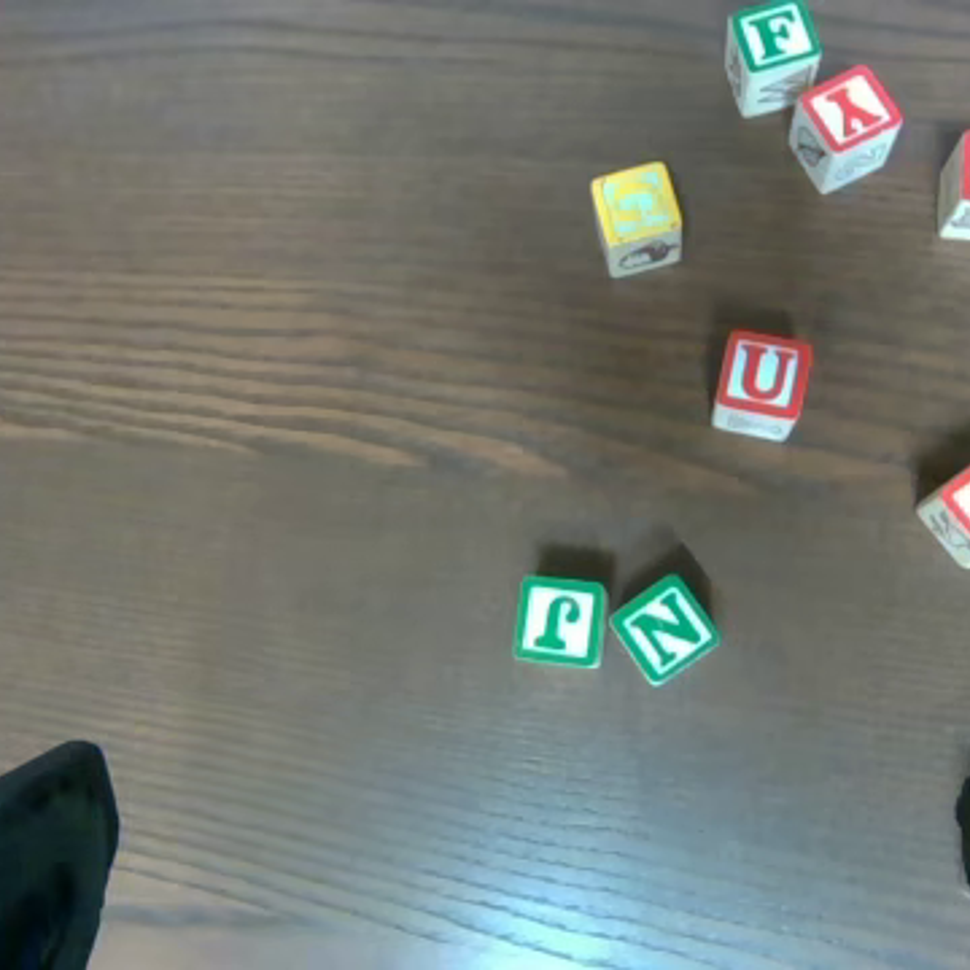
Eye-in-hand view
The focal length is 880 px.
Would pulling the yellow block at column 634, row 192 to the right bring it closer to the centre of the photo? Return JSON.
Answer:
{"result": "no"}
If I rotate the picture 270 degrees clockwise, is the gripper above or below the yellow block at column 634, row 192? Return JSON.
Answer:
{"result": "below"}
